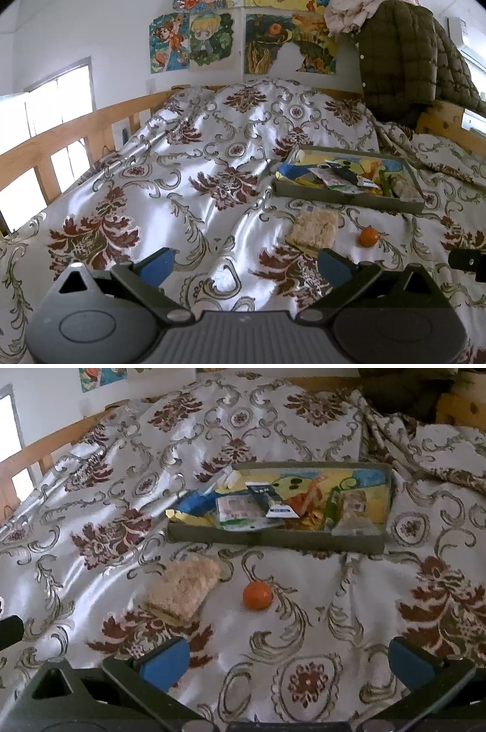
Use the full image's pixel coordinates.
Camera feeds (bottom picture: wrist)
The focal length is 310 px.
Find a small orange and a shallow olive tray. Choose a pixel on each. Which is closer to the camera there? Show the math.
Small orange: at (258, 595), depth ≈ 35.9 cm
Shallow olive tray: at (277, 541), depth ≈ 44.4 cm
Comparison: 35.9 < 44.4
Closer: small orange
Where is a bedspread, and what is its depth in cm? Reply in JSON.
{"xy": [471, 536], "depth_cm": 37.8}
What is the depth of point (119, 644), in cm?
31.3
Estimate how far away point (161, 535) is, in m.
0.497
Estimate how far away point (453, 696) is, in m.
0.066
